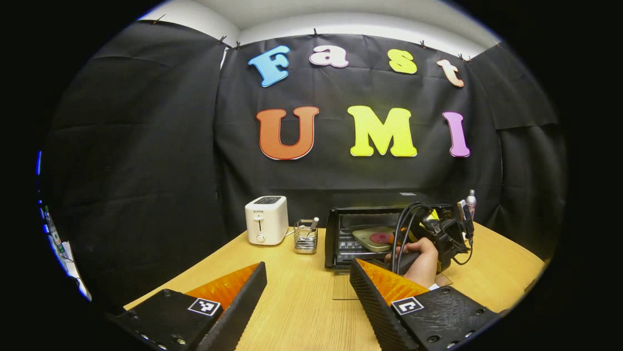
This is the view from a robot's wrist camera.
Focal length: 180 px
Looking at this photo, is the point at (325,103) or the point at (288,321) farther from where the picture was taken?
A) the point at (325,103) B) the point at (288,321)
A
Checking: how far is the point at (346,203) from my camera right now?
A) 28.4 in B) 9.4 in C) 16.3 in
C
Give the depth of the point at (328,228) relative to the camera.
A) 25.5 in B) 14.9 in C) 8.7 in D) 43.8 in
B
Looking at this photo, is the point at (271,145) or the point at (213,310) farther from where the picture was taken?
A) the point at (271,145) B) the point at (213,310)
A
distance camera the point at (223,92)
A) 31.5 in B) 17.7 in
A
